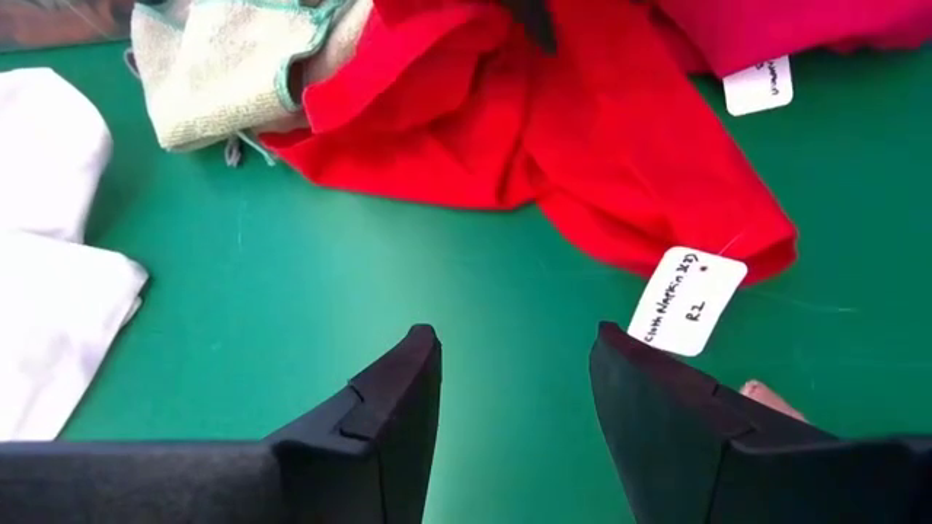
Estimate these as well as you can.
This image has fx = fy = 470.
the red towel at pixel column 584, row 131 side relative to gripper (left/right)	Right.
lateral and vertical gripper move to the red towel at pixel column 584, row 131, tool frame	Right 0.047 m; up 0.039 m.
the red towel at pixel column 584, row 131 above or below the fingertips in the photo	Above.
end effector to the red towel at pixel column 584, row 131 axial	0.151 m.
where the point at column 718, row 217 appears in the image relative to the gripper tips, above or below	Above.
